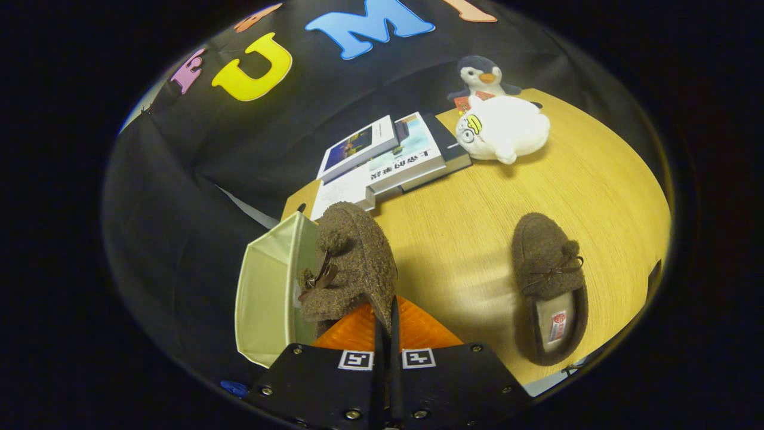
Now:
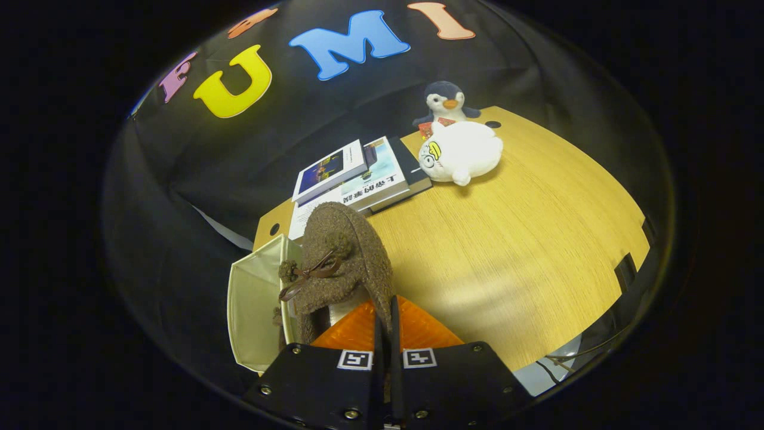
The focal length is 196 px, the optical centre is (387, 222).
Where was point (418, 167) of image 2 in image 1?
[455, 143]
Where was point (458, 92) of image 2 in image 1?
[494, 66]
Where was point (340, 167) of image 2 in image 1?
[368, 142]
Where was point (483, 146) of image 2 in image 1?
[528, 121]
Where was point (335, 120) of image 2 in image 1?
[364, 97]
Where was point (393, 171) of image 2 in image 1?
[427, 146]
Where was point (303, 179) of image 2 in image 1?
[330, 156]
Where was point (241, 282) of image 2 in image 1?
[255, 264]
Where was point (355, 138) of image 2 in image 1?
[385, 114]
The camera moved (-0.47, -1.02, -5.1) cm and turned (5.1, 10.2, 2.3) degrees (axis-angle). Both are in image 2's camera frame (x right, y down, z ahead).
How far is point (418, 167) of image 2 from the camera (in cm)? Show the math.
In image 1: (455, 143)
Lens distortion: too large to triangulate
Depth ≈ 44.6 cm
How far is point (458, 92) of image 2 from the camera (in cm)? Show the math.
In image 1: (494, 66)
Lens distortion: too large to triangulate
Depth ≈ 34.0 cm
